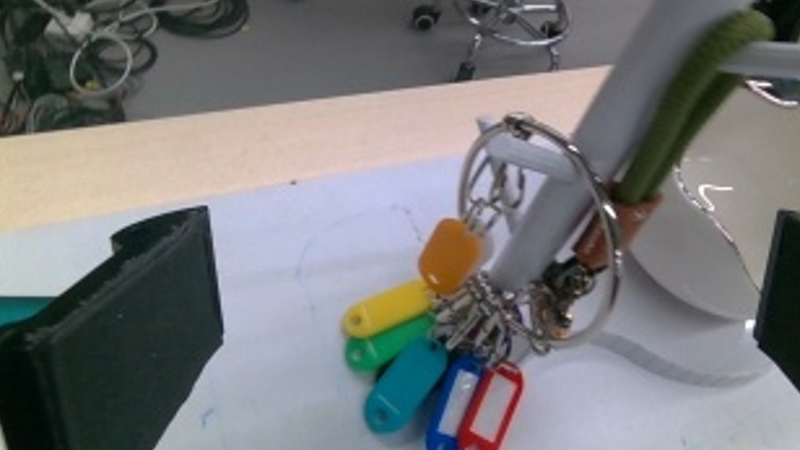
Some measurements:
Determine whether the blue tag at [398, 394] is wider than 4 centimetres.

No.

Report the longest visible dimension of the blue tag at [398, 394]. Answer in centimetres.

My estimate is 4.8 centimetres.

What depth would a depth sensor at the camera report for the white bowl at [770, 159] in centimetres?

The depth is 32.4 centimetres.

